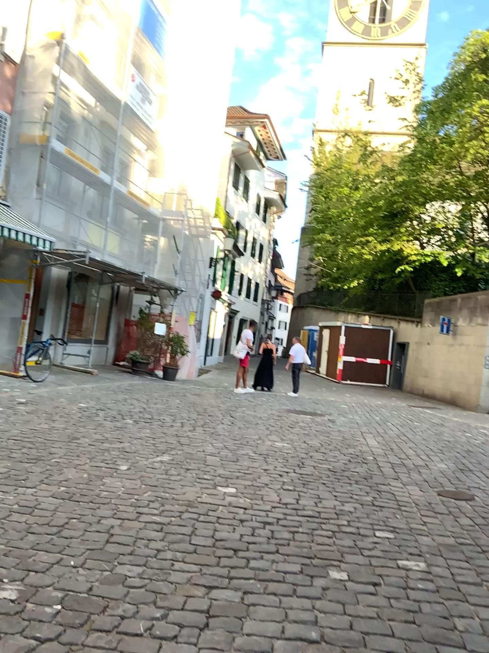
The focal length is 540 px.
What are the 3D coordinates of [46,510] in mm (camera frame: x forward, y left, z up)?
(3451, 1257, -1212)

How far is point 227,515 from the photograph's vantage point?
3.62 m

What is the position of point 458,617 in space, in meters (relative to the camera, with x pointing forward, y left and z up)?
(2.51, -0.99, -1.37)

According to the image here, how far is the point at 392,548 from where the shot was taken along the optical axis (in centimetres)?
326

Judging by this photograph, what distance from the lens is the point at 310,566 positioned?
2875 millimetres

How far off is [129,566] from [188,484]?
1481mm

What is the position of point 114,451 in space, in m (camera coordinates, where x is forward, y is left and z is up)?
(4.80, 1.14, -1.17)

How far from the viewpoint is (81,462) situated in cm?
444

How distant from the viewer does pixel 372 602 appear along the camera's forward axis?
2568mm

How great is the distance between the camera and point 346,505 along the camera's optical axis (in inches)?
163

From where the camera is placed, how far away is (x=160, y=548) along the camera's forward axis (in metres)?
2.98

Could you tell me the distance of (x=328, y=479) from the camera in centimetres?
494

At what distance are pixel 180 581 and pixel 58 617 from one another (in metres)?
0.60

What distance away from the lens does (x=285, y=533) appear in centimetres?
337
